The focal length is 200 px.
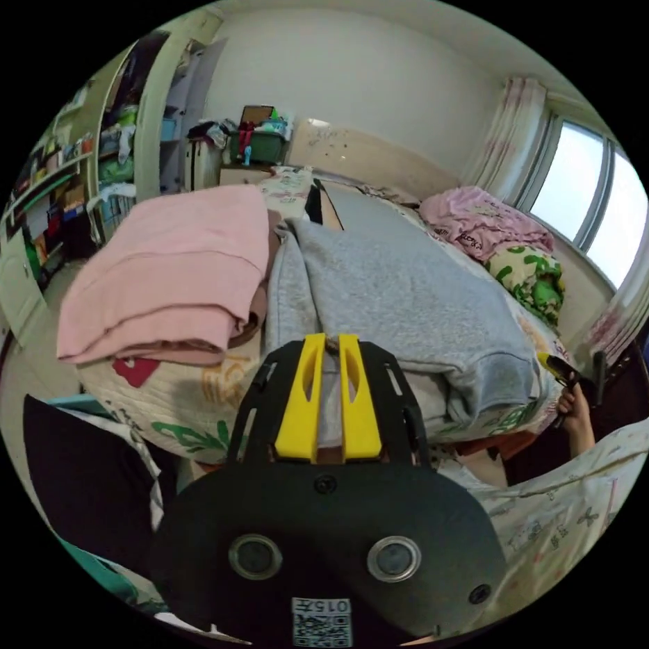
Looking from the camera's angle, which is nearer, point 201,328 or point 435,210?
point 201,328

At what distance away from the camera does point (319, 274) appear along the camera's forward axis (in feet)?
1.294

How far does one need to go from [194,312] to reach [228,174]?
2.777 m

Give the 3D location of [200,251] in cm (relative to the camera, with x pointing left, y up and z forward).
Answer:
(20.1, 11.9, 26.7)

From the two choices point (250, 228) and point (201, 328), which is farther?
point (250, 228)

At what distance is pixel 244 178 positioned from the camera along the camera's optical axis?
196.4cm

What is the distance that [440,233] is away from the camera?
1451mm

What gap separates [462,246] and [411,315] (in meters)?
1.477

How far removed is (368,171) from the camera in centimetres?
245.8

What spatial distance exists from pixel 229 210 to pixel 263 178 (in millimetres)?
2285

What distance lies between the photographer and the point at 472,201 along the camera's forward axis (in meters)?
1.475

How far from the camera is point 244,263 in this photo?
0.951 ft

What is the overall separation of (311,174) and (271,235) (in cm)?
251.9

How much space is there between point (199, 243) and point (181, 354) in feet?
0.610

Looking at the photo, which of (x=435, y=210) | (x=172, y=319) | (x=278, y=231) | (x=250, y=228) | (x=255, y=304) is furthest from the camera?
(x=435, y=210)

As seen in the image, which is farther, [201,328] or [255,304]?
[255,304]

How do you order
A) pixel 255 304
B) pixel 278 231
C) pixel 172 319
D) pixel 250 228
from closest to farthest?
1. pixel 172 319
2. pixel 255 304
3. pixel 250 228
4. pixel 278 231

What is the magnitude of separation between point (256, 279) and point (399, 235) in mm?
802

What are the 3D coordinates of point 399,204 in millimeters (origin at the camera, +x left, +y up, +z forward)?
(-957, 1548, 2131)

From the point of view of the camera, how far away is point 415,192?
8.577ft

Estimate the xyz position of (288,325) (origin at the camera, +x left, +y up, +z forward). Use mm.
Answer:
(53, -1, 283)

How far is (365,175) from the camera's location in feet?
8.204

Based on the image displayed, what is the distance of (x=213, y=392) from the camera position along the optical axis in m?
0.257
